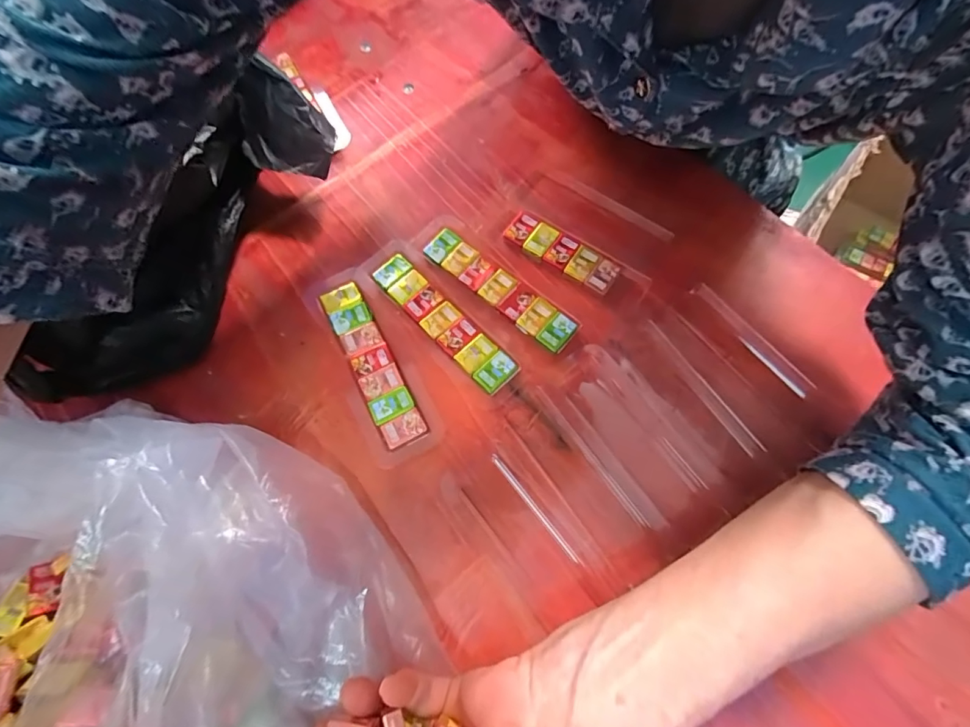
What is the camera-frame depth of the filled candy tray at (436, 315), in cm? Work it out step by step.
Opposite edges: (384, 262), (506, 383)
Actual size parallel to the image plane ≈ 11.5 cm
Size in pixels = √((506 - 384)² + (383 - 262)²) = 172 px
Focal length ≈ 460 px
Depth = focal length · actual size / size in pixels = 460 · 11.5 / 172 = 30.8 cm
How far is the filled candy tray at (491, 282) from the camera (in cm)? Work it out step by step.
Opposite edges: (430, 239), (569, 341)
Actual size parallel to the image plane ≈ 11.9 cm
Size in pixels = √((569 - 430)² + (341 - 239)²) = 172 px
Depth = focal length · actual size / size in pixels = 460 · 11.9 / 172 = 31.8 cm
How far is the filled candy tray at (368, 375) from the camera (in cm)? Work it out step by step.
Opposite edges: (338, 286), (410, 445)
Actual size parallel to the image plane ≈ 11.4 cm
Size in pixels = √((410 - 338)² + (445 - 286)²) = 175 px
Depth = focal length · actual size / size in pixels = 460 · 11.4 / 175 = 30.0 cm
